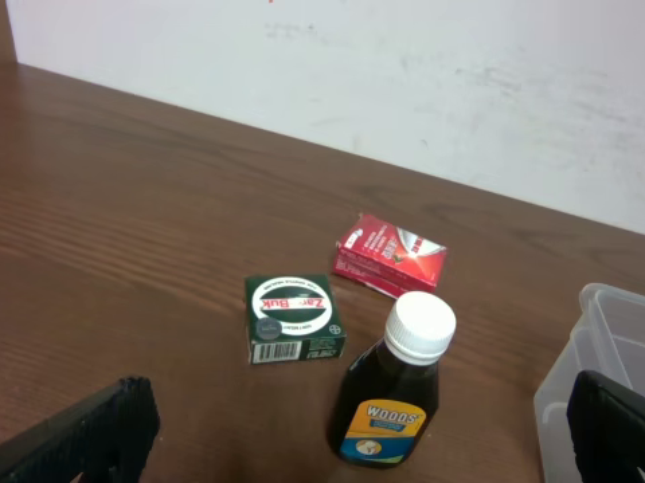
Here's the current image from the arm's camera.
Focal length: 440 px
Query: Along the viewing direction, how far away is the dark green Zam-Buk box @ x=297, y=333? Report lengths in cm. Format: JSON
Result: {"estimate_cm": 28.7}
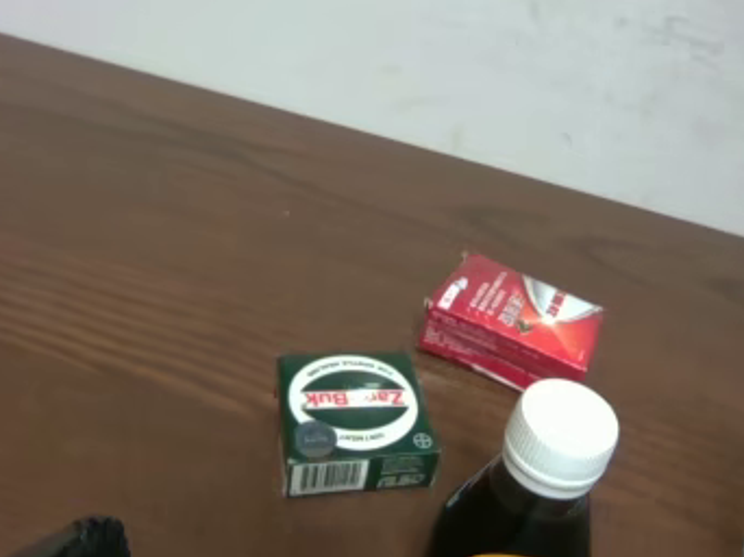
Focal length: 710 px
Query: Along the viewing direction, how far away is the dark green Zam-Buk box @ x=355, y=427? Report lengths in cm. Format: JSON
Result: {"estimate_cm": 29.3}
